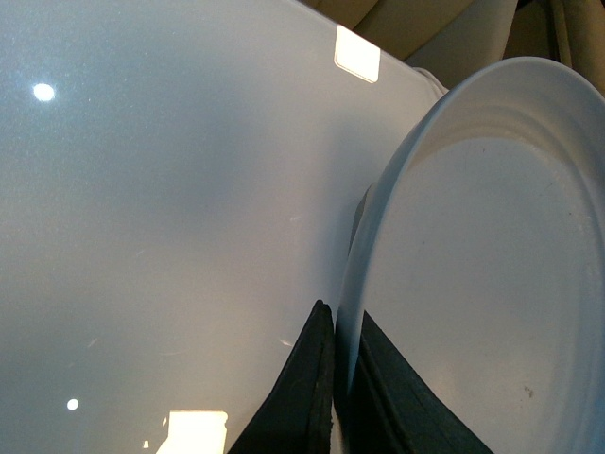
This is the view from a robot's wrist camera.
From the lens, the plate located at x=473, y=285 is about 14.1 cm away.
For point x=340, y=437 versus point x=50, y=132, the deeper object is point x=50, y=132.
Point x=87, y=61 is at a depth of 37.3 cm.
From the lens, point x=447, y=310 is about 13.3 cm away.
